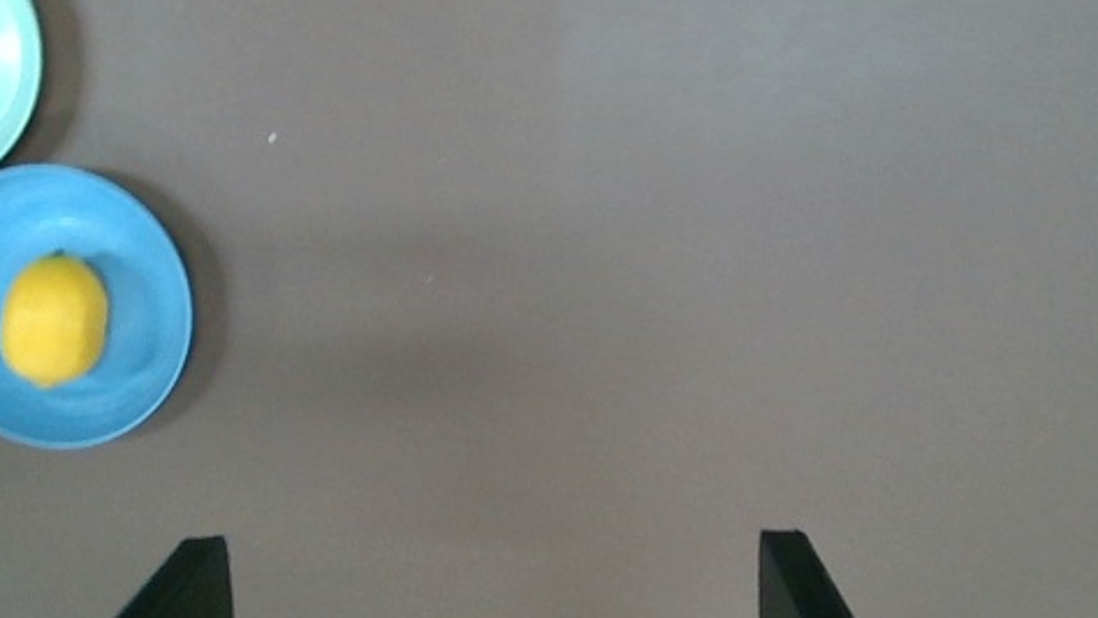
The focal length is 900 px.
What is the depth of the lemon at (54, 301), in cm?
59.5
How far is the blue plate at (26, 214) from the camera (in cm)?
63.2
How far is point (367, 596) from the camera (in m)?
0.652
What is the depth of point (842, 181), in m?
0.597
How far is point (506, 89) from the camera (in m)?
0.599
